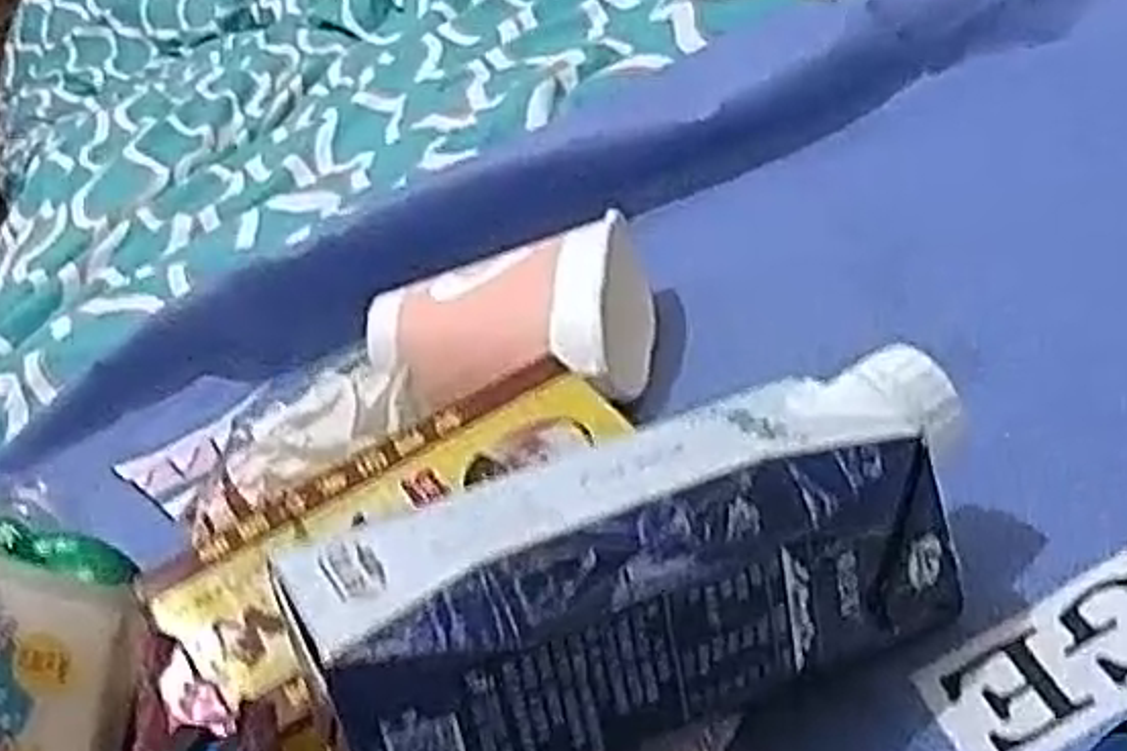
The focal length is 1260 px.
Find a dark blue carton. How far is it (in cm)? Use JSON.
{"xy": [623, 631], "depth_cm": 20.6}
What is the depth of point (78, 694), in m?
0.259
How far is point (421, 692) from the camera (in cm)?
19.3
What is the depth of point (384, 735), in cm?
19.2
